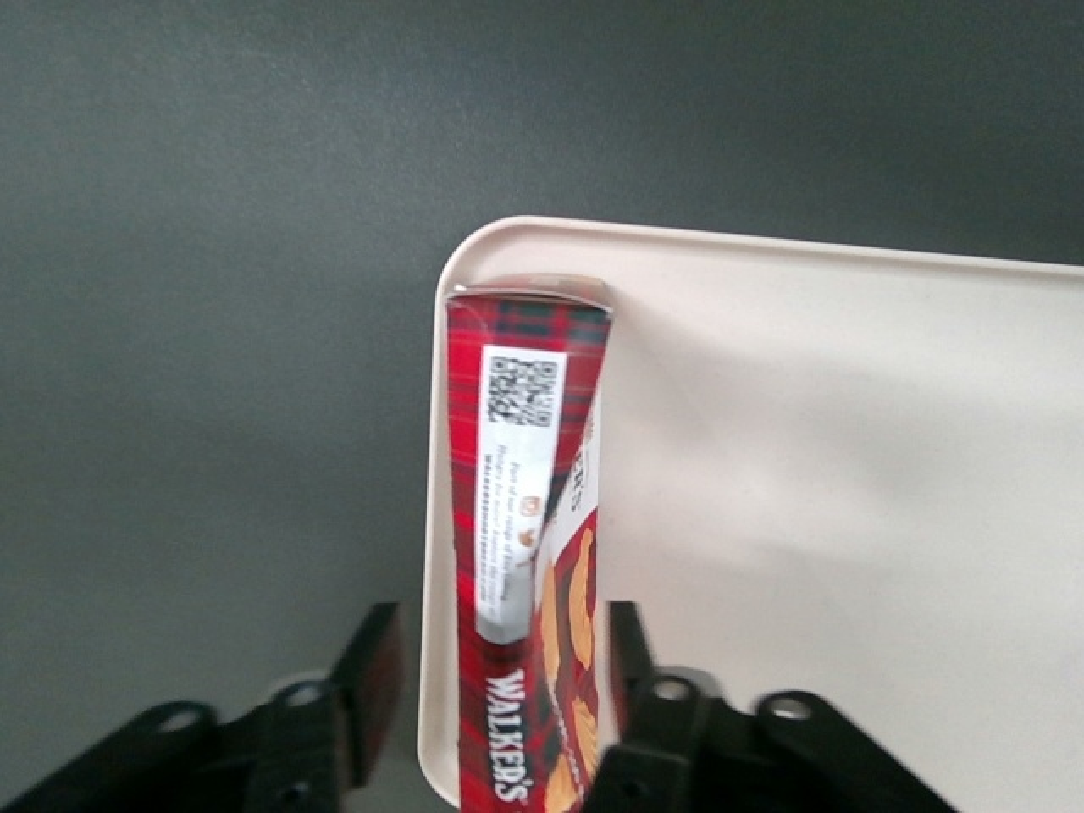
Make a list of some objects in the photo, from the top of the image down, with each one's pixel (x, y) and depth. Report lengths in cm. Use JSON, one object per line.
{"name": "red plaid cookie box", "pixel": [525, 354], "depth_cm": 15.3}
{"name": "white plastic tray", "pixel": [851, 476], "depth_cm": 26.4}

